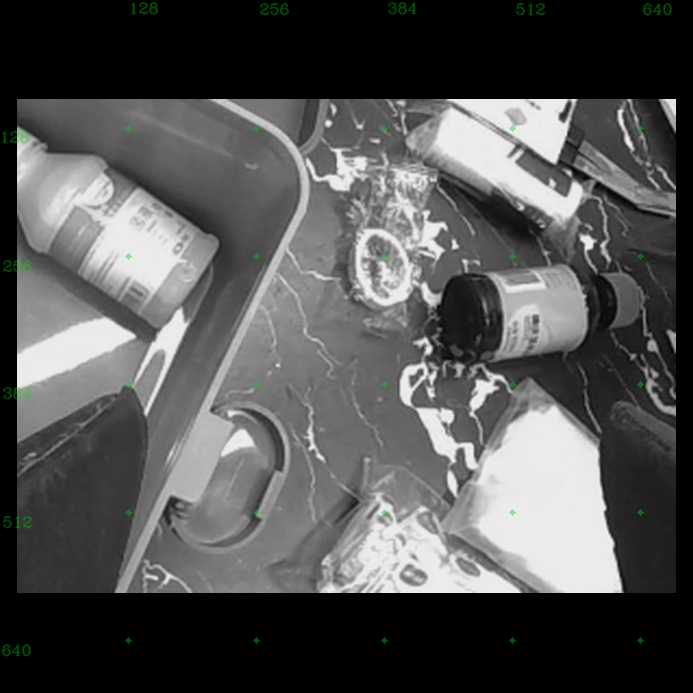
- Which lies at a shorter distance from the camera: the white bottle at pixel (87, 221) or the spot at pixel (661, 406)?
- The white bottle at pixel (87, 221).
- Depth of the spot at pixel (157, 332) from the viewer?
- Roughly 14.9 inches.
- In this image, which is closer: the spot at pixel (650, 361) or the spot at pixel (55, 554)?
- The spot at pixel (55, 554).
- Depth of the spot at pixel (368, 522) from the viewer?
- Roughly 15.1 inches.
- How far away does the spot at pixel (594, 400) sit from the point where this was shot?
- Roughly 17.9 inches.
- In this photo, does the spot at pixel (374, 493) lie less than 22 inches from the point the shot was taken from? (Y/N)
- Y.
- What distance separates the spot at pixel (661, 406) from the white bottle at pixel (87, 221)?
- Roughly 12.5 inches.
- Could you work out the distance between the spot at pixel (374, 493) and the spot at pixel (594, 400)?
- Roughly 5.5 inches.
